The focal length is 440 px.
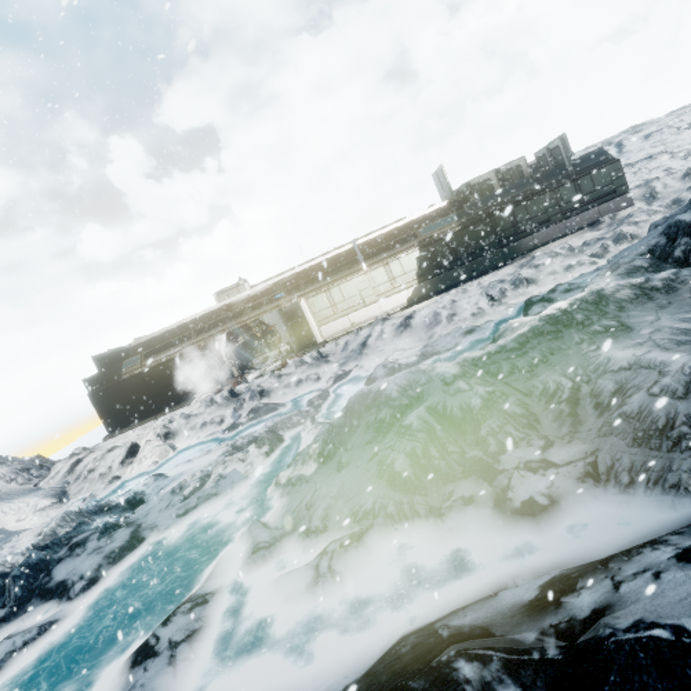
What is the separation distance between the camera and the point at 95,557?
11.1m

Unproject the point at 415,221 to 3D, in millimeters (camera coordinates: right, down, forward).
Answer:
(4191, -7421, 26450)

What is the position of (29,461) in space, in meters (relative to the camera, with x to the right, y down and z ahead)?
(-16.99, 6.24, 23.72)

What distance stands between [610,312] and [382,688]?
8.74 m

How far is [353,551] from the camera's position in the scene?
7.26 metres

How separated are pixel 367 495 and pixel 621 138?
2063 inches

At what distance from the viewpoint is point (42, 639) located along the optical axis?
29.3 feet

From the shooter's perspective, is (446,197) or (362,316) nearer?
(362,316)

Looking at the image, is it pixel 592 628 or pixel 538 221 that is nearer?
pixel 592 628

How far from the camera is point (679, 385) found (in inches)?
253

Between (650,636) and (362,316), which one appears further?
(362,316)

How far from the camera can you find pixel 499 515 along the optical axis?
259 inches

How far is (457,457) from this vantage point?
776 cm

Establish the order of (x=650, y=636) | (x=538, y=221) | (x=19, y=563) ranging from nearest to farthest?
1. (x=650, y=636)
2. (x=19, y=563)
3. (x=538, y=221)

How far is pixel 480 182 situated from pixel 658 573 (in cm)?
2481

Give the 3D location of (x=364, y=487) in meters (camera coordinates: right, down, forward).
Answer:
(0.37, 2.76, 8.55)

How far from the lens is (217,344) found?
82.4ft

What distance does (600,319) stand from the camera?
9279 mm

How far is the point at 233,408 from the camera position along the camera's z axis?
21.4 m

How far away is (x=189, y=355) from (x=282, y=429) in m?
12.5

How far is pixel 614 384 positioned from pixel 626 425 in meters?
1.08

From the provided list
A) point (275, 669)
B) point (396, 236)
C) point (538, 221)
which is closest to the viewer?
point (275, 669)

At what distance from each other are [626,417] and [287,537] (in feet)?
20.6
